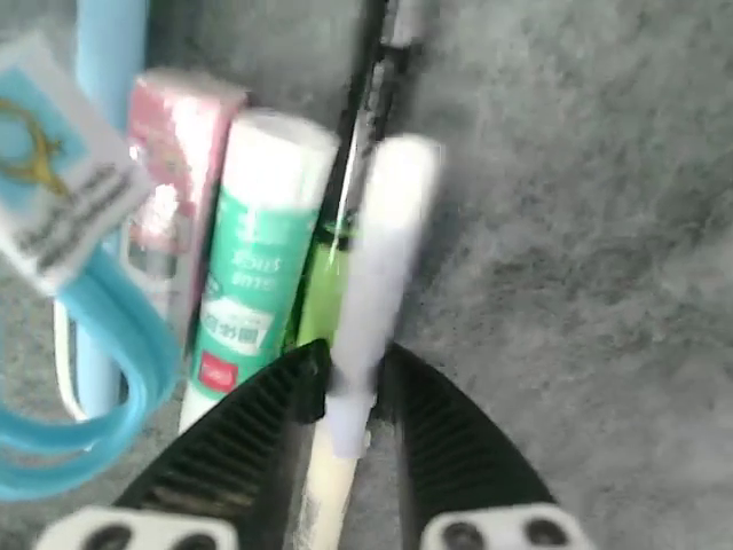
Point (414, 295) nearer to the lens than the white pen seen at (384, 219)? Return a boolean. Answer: False
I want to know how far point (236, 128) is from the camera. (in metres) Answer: 0.092
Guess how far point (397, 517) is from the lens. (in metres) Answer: 0.158
